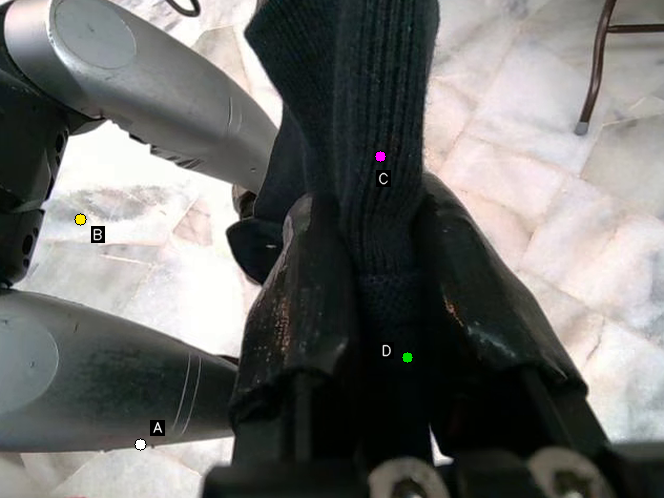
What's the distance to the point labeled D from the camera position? 6.5 centimetres
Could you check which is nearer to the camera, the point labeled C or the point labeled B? The point labeled C
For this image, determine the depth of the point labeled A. 31.1 centimetres
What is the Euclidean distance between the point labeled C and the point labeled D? 3.1 centimetres
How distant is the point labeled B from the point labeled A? 83.4 centimetres
